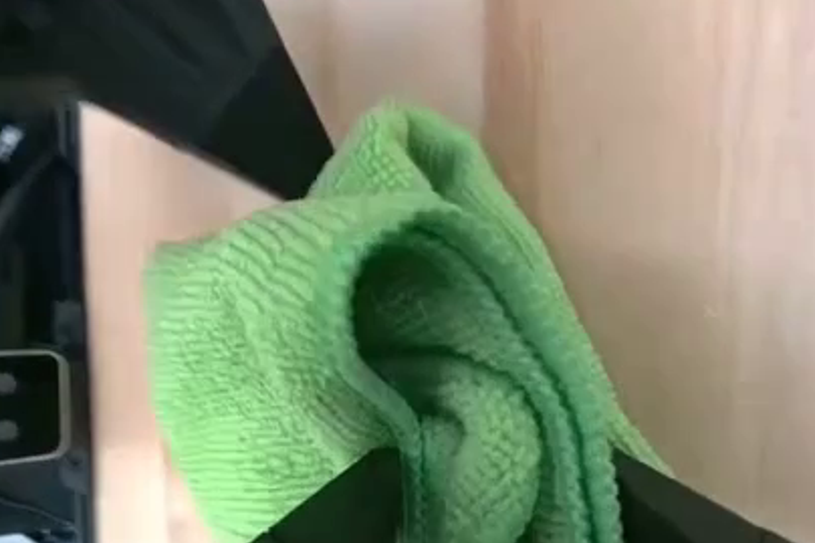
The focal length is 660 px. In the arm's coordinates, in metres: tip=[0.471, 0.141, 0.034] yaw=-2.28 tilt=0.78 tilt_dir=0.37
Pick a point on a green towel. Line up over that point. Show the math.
Green towel: at (368, 328)
Going straight down, the gripper lands at: (503, 473)
Error right in the image ≈ -0.024 m
Error up in the image ≈ 0.024 m
Image right, in the arm's axes = (cos(yaw), sin(yaw)) = (cos(-2.28), sin(-2.28)) = (-0.651, -0.759)
Image up, in the arm's axes = (-sin(yaw), cos(yaw)) = (0.759, -0.651)
Move = error right × image right + error up × image up = -0.024 × (-0.651, -0.759) + 0.024 × (0.759, -0.651) = (0.034, 0.003) m
Goal = tip + move = (0.471, 0.141) + (0.034, 0.003) = (0.505, 0.144) m
Distance to move = √(0.034² + 0.003²) = 0.034 m
Lined up to begin with (within 0.02 m)? 0.034 ≥ 0.02, so no
